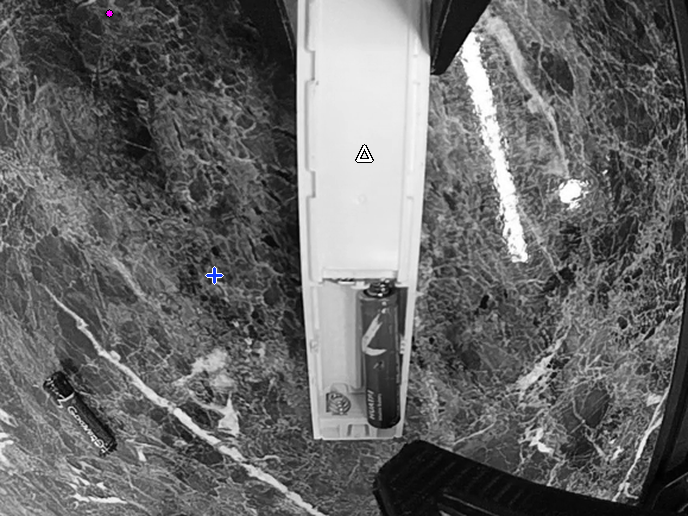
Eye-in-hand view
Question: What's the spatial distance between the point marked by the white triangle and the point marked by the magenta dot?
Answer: Measured point to point, the point marked by the white triangle and the point marked by the magenta dot are 8.6 cm apart.

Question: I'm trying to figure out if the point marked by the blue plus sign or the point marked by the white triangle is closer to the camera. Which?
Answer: Of the point marked by the blue plus sign and the point marked by the white triangle, the camera is closer to the point marked by the white triangle.

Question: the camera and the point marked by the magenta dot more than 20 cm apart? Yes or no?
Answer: No

